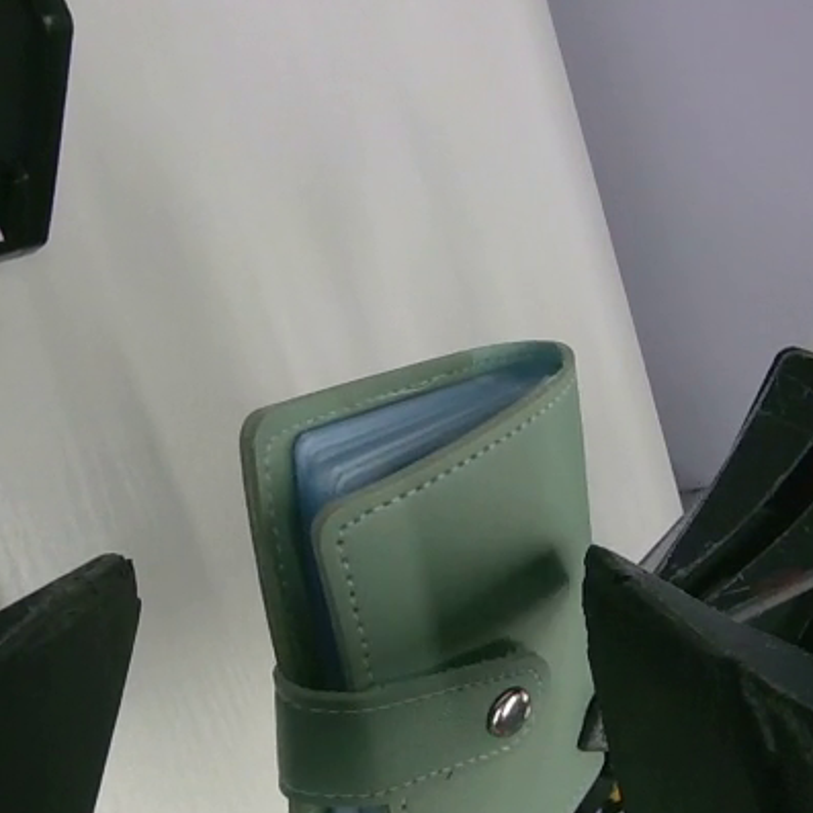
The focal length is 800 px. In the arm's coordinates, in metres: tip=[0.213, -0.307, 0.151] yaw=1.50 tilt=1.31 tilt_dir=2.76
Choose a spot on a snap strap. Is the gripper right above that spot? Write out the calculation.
Snap strap: at (351, 748)
Going straight down, the gripper lands at: (355, 571)
Offset right in the picture ≈ -0.014 m
Offset up in the picture ≈ -0.031 m
Picture right, in the arm's axes = (cos(yaw), sin(yaw)) = (cos(1.50), sin(1.50)) = (0.071, 0.997)
Picture up, in the arm's axes = (-sin(yaw), cos(yaw)) = (-0.997, 0.071)
Move = offset right × picture right + offset up × picture up = -0.014 × (0.071, 0.997) + (-0.031) × (-0.997, 0.071) = (0.030, -0.016) m
New position = tip + move = (0.213, -0.307) + (0.030, -0.016) = (0.243, -0.323) m
Length of the move = √(0.030² + (-0.016)²) = 0.034 m
Lined up (within 0.02 m)? 0.034 ≥ 0.02, so no
